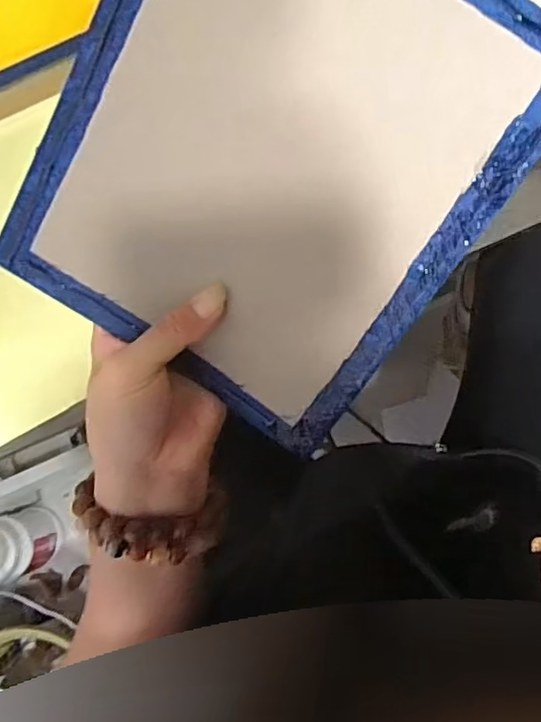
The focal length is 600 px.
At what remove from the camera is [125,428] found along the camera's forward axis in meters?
0.32

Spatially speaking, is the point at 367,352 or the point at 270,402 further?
the point at 270,402

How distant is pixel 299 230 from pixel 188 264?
2.49 inches

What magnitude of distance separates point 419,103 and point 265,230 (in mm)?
100

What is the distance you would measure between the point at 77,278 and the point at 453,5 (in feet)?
0.76

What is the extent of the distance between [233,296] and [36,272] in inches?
4.33

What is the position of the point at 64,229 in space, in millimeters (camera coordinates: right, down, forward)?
(-105, -72, 330)

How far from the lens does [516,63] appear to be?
0.749ft

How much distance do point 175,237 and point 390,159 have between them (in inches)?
4.72

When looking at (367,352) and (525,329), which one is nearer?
(367,352)

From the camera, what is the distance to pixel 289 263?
310mm

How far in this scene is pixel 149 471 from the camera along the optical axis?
1.098 ft

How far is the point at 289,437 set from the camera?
0.34m

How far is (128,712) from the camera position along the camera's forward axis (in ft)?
0.54

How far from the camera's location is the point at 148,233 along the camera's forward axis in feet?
1.06

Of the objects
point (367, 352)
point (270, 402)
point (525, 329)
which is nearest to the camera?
point (367, 352)

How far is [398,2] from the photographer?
234mm

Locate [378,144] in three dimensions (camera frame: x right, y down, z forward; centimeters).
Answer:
(5.1, -10.2, 26.7)

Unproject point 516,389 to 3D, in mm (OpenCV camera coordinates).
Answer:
(233, 25, 546)

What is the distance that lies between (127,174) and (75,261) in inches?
2.24

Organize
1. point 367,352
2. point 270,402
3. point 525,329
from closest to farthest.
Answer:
point 367,352 < point 270,402 < point 525,329

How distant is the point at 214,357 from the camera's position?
342mm
